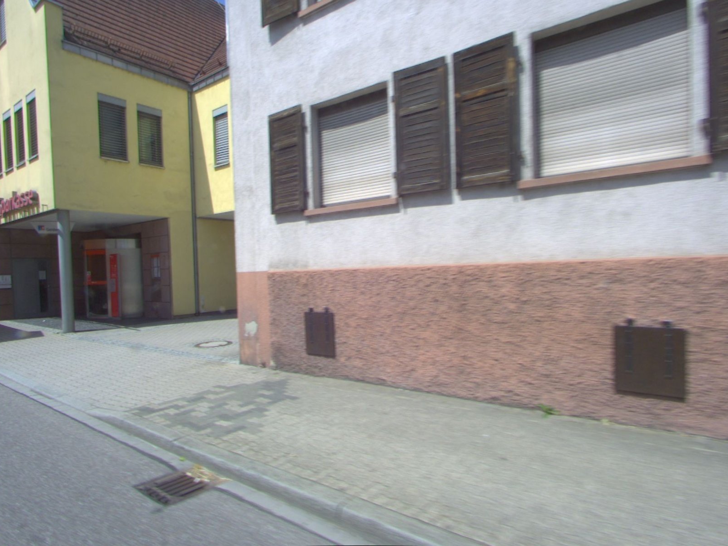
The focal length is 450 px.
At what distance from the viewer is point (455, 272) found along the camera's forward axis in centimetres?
483

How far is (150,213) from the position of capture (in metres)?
13.2

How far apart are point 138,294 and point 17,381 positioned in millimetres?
8236

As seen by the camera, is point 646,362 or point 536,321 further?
point 536,321

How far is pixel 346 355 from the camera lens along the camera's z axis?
5.75m

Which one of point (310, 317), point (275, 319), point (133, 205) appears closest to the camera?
point (310, 317)

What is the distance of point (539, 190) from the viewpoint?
438cm

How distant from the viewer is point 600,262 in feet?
13.2

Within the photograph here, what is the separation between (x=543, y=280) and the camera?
170 inches

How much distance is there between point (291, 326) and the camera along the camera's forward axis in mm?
6343

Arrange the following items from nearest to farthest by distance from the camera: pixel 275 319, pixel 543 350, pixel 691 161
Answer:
pixel 691 161, pixel 543 350, pixel 275 319

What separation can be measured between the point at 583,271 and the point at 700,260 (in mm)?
854

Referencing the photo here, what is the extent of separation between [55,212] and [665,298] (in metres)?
12.7

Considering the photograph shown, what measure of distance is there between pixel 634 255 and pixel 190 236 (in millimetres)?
12985

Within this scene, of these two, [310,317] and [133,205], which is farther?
[133,205]

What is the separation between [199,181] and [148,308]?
4.35 meters

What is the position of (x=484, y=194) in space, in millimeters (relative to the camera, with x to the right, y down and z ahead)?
(1263, -783, 4708)

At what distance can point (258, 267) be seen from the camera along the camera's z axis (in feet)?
22.5

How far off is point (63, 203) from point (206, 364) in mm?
7262

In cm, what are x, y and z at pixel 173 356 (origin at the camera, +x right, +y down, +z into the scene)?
(-347, 147, 806)

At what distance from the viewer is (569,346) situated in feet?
13.7

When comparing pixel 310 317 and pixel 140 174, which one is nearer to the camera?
pixel 310 317

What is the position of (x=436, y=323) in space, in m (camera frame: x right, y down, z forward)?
(0.81, 0.54, 4.99)
